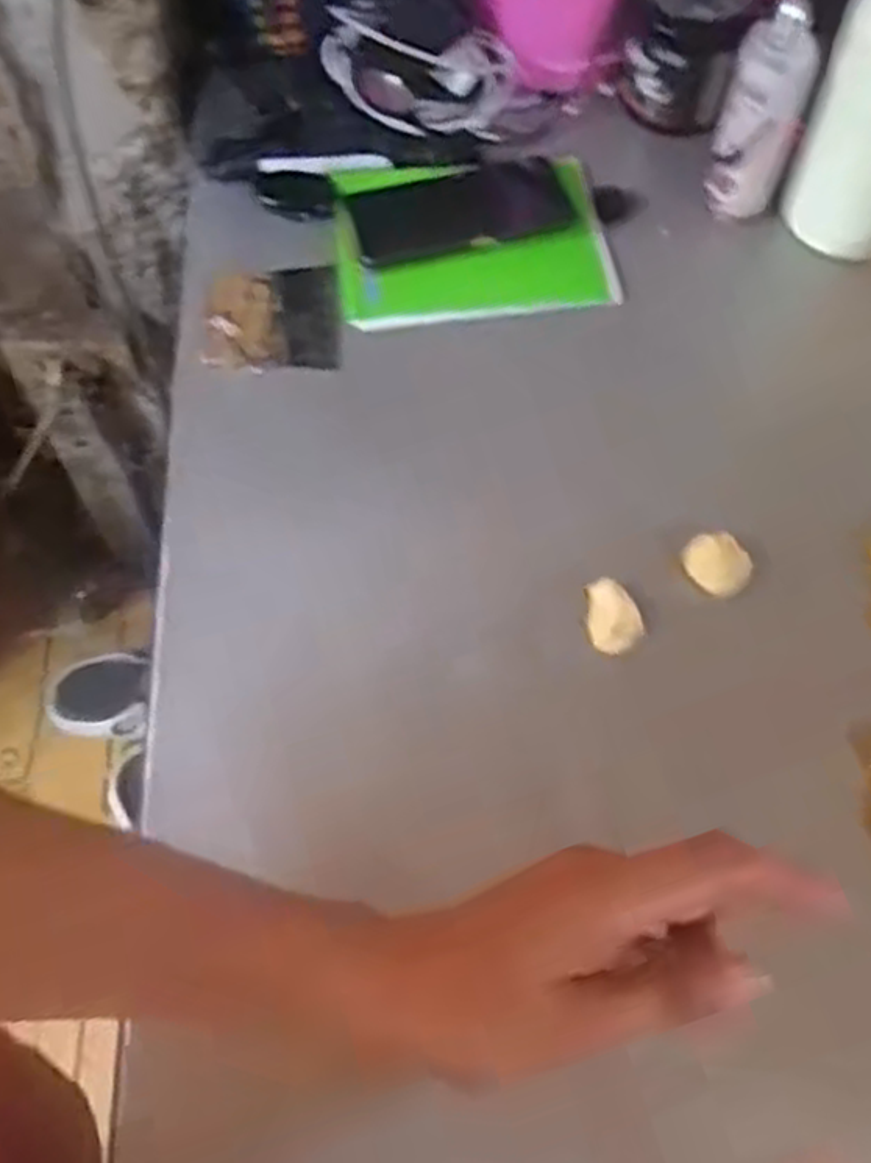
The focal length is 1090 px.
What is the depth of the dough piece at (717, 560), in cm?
70.2
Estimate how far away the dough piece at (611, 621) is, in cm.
67.9
